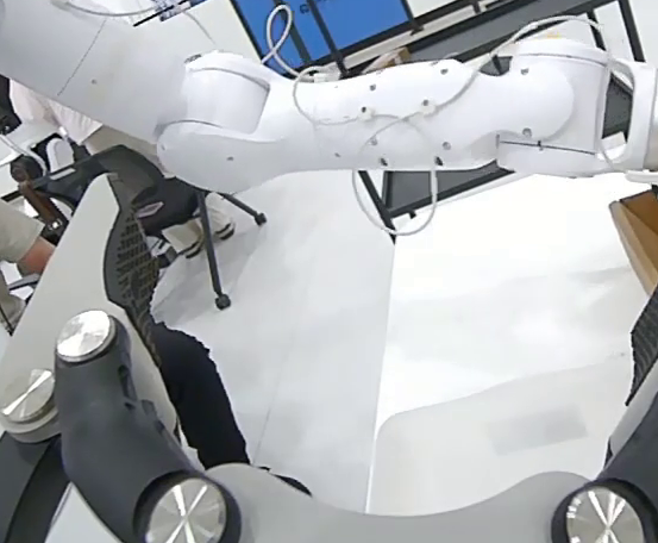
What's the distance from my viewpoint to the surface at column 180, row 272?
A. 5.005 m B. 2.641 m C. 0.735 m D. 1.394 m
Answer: B
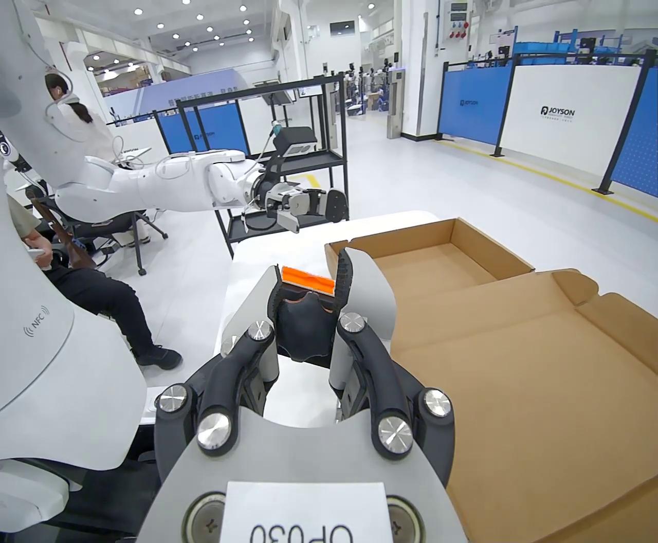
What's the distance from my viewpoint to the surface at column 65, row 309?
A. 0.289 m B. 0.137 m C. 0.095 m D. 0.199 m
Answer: A
